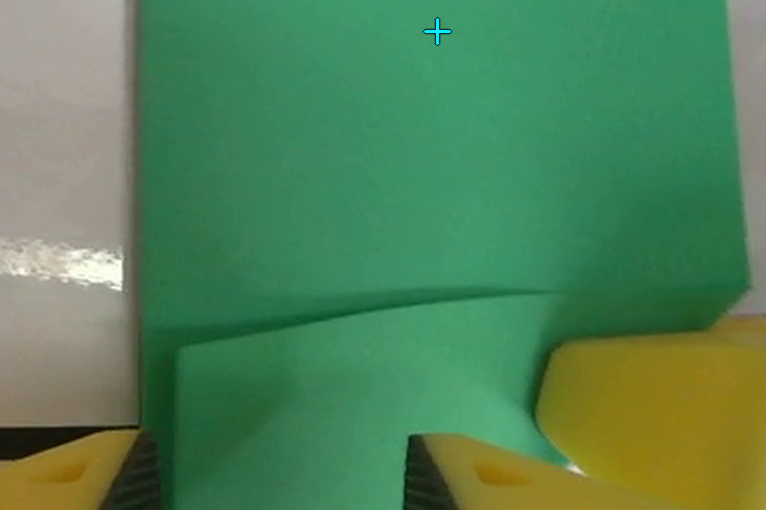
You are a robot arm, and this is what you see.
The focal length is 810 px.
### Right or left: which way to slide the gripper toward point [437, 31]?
right

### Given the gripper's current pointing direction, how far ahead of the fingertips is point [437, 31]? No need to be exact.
6 centimetres

